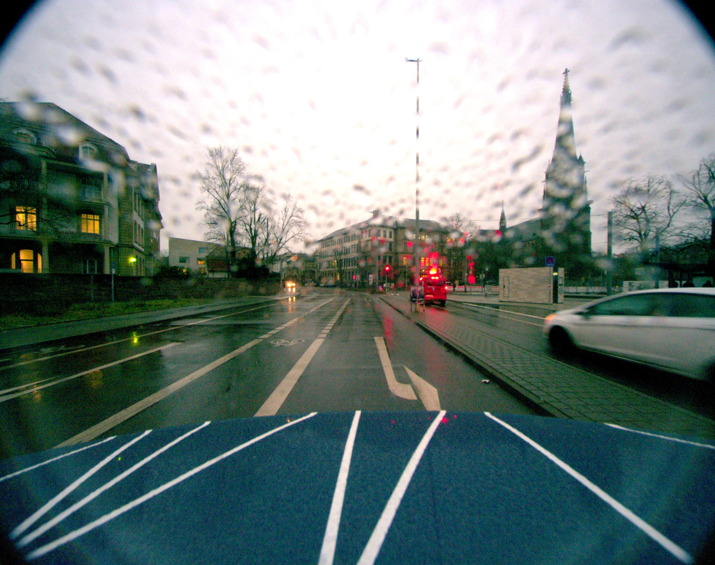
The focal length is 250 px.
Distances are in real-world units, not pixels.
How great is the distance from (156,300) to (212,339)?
16.4m

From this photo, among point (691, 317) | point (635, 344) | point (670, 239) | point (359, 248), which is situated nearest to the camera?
point (691, 317)

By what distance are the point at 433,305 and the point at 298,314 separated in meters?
9.73

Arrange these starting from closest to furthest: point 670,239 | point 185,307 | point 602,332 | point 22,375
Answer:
1. point 602,332
2. point 22,375
3. point 185,307
4. point 670,239

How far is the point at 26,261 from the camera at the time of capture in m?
28.7

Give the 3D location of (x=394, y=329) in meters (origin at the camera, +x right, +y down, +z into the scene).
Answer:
(1.29, 1.60, 9.02)

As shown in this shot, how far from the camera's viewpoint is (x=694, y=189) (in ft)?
125

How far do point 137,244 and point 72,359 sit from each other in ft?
124

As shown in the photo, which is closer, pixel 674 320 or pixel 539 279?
pixel 674 320

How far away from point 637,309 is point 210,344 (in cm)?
963

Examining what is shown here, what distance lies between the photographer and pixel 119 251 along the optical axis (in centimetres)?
3070

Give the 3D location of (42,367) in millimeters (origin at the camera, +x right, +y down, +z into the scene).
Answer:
(-6988, 1822, 5552)

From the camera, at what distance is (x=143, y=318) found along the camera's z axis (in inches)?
485

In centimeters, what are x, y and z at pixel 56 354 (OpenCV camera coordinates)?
(-807, 184, 669)

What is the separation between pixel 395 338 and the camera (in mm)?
7645

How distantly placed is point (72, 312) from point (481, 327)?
63.5 feet

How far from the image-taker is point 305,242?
37748 mm

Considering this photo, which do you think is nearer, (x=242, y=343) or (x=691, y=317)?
(x=691, y=317)

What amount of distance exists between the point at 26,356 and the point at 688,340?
44.7ft

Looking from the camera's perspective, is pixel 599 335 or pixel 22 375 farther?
pixel 22 375

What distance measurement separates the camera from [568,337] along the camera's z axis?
5.11m

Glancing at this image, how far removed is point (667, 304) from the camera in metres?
3.72

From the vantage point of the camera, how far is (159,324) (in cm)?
1116
